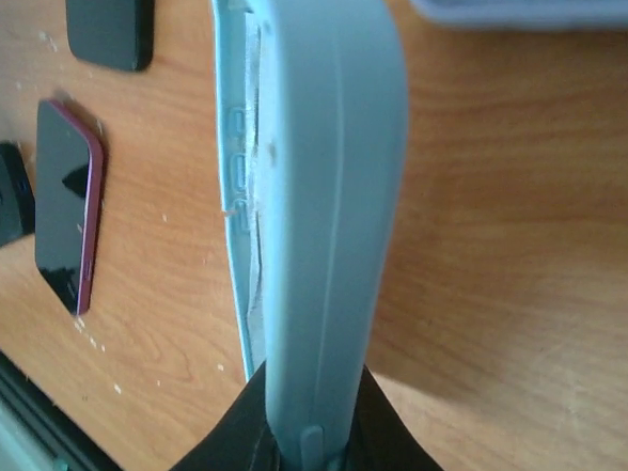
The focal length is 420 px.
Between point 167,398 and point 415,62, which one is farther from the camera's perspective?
point 167,398

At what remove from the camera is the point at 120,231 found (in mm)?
257

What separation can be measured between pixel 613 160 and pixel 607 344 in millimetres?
51

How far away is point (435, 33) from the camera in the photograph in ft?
0.409

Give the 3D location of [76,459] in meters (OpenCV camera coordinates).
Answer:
(-0.225, 0.212, 0.392)

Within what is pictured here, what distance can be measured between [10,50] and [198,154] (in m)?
0.211

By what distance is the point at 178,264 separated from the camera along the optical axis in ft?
0.748

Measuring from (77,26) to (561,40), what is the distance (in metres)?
0.235

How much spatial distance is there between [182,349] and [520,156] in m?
0.207

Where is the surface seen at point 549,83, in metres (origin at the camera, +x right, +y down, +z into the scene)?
(0.063, -0.041, 0.111)

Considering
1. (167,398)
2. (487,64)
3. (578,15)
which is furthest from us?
(167,398)

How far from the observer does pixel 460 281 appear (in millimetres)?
138

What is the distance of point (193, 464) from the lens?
0.056 m

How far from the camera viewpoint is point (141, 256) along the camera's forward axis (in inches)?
9.81

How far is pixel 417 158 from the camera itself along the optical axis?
0.137 metres

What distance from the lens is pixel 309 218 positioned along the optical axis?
0.049 metres

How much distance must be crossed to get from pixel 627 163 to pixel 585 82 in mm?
23

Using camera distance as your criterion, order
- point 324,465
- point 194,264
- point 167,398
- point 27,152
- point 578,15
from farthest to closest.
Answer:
point 27,152
point 167,398
point 194,264
point 578,15
point 324,465

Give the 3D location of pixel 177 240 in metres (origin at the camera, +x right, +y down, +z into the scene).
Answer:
(-0.073, 0.003, 0.224)

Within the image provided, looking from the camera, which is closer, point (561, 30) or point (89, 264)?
point (561, 30)

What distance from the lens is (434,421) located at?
0.156 m

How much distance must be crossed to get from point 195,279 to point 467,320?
140 mm
